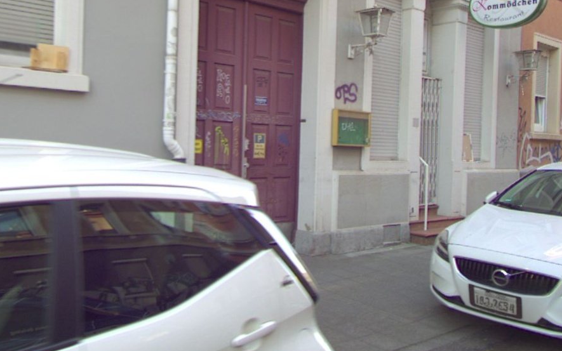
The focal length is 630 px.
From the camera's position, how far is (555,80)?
13750mm

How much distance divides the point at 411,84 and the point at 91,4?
5.46 m

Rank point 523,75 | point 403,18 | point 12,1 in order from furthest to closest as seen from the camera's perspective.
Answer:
1. point 523,75
2. point 403,18
3. point 12,1

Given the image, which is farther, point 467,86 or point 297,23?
point 467,86

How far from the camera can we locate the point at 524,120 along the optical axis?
40.9 ft

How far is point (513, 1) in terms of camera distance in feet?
34.1

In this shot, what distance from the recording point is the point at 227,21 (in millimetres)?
7274

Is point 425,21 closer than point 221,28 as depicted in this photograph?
No

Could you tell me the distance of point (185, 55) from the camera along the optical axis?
6.41 m

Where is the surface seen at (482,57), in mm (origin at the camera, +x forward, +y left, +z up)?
(11558, -3457, 1997)

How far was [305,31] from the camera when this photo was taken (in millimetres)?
8164

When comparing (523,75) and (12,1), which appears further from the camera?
(523,75)

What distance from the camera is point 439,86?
10.7 meters

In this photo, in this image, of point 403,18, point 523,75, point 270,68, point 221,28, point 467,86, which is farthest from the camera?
point 523,75

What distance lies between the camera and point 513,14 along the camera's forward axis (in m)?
10.1

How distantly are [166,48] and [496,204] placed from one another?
3533 millimetres

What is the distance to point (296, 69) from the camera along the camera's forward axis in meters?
8.19

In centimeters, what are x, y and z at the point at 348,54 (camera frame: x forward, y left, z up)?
(841, -85, 153)

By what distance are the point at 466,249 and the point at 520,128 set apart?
7.42 m

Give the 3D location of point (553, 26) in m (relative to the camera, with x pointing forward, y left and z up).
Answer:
(13.18, -5.27, 2.84)

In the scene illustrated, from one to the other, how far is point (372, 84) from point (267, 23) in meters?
1.83

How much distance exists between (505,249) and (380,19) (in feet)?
14.6

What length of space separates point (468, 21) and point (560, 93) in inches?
161
